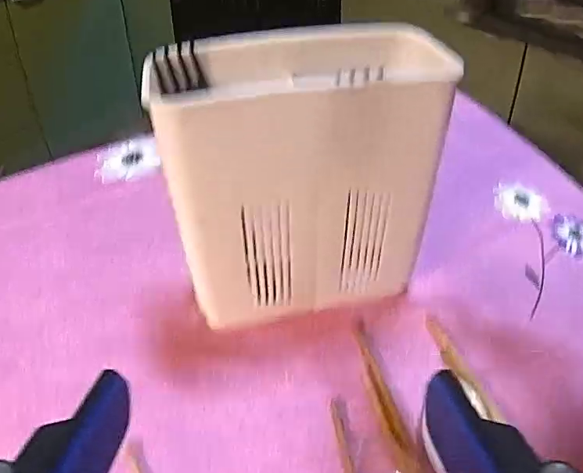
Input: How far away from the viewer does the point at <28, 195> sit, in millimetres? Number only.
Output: 399
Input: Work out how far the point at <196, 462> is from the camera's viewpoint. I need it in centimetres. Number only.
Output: 22.9
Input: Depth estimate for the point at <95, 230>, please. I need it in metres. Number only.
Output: 0.362
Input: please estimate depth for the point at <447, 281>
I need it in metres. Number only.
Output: 0.319
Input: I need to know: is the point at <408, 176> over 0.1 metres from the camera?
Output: Yep
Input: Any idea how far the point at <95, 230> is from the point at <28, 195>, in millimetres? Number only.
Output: 101
